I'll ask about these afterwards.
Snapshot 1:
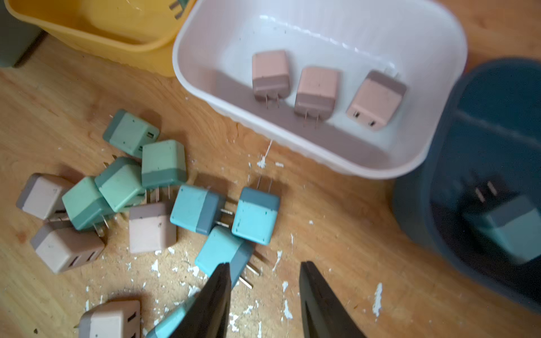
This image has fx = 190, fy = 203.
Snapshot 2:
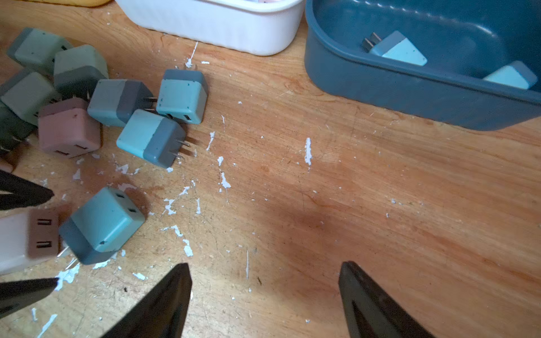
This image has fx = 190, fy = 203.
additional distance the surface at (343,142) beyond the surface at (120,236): 1.7 inches
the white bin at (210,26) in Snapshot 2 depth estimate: 8.1 inches
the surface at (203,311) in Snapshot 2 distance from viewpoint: 6.2 inches
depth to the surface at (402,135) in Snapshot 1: 7.5 inches
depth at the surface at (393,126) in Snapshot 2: 8.1 inches
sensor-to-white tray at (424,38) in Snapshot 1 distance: 7.2 inches
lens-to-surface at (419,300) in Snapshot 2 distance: 6.3 inches
